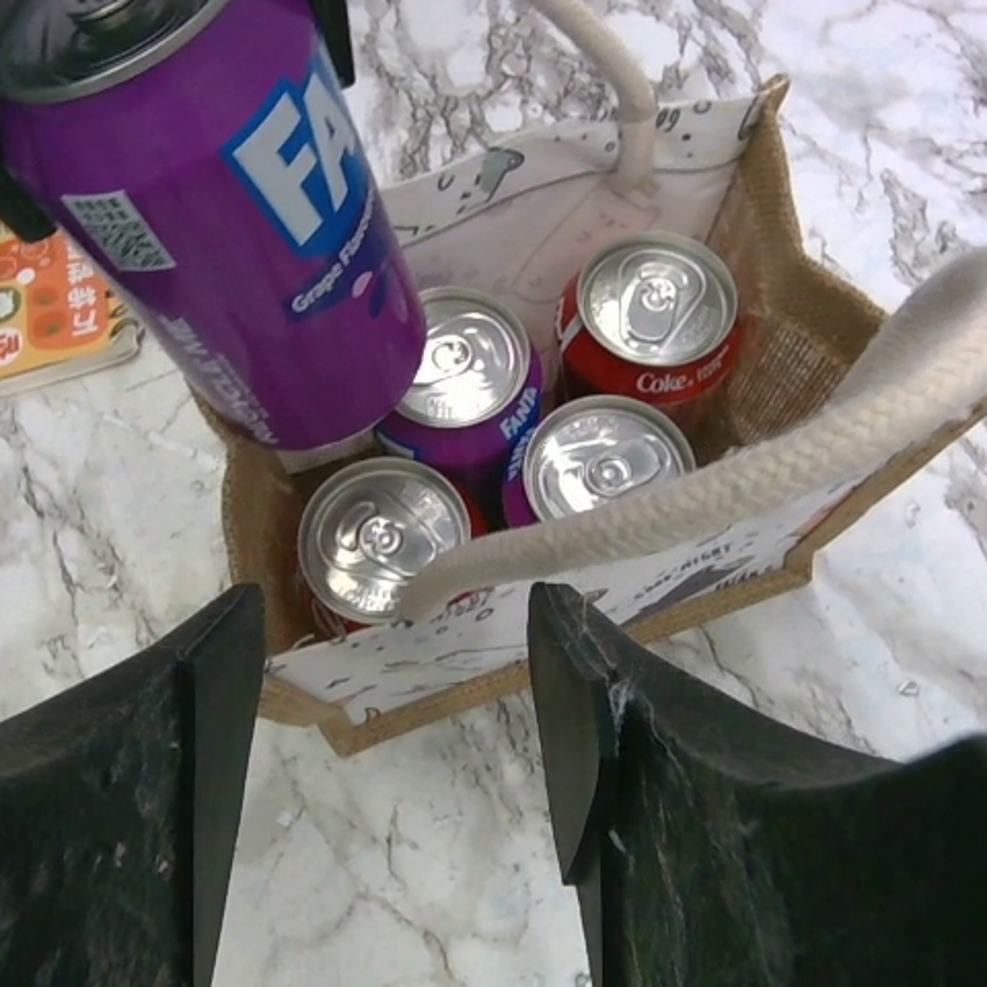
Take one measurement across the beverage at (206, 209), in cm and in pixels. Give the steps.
Actual size: about 6.1 cm
Opposite edges: (76, 244), (368, 167)
Size in the image = sqrt((368 - 76)^2 + (244 - 167)^2) = 302 px
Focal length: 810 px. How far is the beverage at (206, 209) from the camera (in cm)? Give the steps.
Depth = focal length * actual size / size in the image = 810 * 6.1 / 302 = 16.4 cm
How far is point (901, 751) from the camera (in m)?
0.328
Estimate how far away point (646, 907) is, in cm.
7.5
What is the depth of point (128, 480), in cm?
38.9
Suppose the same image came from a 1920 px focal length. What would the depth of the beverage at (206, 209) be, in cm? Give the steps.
Depth = focal length * actual size / size in the image = 1920 * 6.1 / 302 = 38.8 cm
